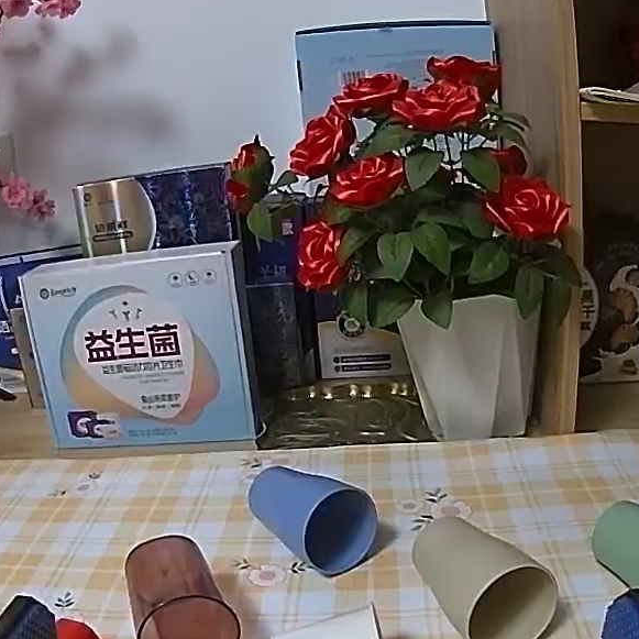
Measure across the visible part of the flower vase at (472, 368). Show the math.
Physical size ≈ 13.1 cm
Edges: (414, 374), (534, 362)
Apparent size = √((534 − 414)² + (374 − 362)²) = 121 px
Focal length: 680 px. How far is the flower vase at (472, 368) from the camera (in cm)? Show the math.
Distance = focal length × physical size ÷ apparent size = 680 × 13.1 ÷ 121 = 73.6 cm
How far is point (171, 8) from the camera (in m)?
0.869
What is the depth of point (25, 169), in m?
0.980
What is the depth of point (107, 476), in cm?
70.2
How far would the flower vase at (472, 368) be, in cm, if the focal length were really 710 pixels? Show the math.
Distance = focal length × physical size ÷ apparent size = 710 × 13.1 ÷ 121 = 76.9 cm
